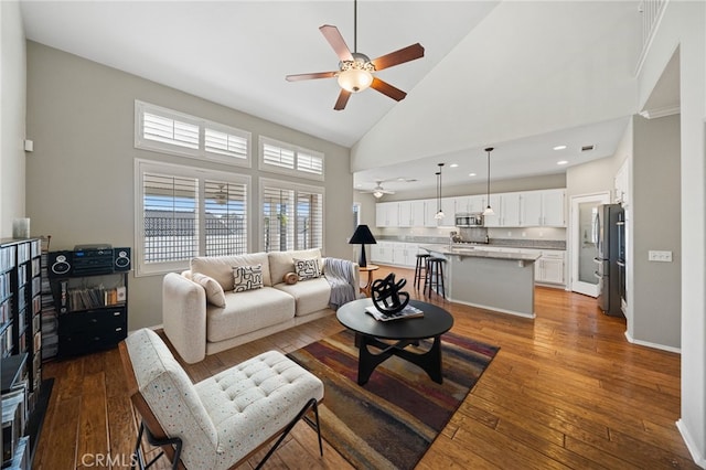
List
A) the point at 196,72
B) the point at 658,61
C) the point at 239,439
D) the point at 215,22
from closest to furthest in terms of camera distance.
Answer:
the point at 239,439, the point at 658,61, the point at 215,22, the point at 196,72

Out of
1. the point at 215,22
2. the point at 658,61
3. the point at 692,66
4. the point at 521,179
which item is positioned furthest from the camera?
the point at 521,179

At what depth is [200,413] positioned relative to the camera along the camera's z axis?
3.59 ft

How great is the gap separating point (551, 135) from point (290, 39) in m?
3.66

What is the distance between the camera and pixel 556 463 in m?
1.53

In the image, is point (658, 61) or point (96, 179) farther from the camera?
point (96, 179)

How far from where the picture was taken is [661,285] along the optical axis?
2934mm

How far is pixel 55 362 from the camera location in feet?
8.46

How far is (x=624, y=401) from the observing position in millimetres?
2076

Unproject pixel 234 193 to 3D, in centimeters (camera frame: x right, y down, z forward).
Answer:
(-188, -65, 419)

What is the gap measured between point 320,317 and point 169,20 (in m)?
3.85

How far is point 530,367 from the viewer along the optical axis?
2543 mm

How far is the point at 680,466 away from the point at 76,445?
360cm

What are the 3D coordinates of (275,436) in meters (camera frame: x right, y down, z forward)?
(-0.40, 1.03, 1.35)

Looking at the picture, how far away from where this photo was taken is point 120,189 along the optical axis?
3.19m

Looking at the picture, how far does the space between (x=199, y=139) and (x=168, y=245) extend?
5.09 feet

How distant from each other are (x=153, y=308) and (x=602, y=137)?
257 inches

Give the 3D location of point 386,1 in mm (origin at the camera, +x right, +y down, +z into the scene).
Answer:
(392, -2721, 3088)

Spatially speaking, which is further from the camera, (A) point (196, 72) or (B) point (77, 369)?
(A) point (196, 72)

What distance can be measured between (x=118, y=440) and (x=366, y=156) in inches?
210

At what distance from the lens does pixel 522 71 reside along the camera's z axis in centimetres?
366

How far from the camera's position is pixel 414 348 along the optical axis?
9.32 ft
